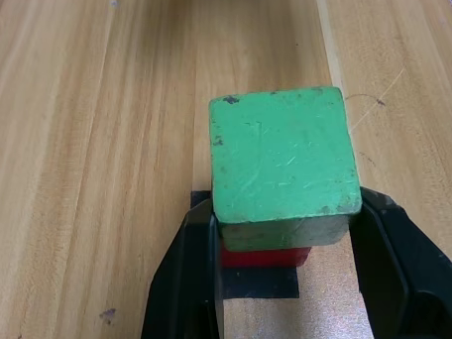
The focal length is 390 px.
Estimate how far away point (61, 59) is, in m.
0.243
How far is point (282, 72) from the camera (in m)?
0.238
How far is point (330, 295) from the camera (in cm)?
18.0
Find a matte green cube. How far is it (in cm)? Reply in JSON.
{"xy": [285, 184], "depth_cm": 11.4}
